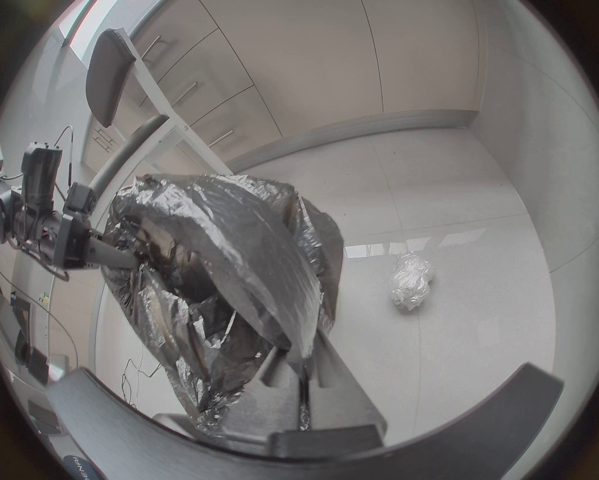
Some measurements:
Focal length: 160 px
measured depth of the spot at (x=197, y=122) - 47.5 cm
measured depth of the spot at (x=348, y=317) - 32.9 cm
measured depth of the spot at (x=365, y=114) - 44.7 cm
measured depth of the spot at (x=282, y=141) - 60.4 cm
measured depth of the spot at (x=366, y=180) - 47.1 cm
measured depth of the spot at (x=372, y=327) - 29.9 cm
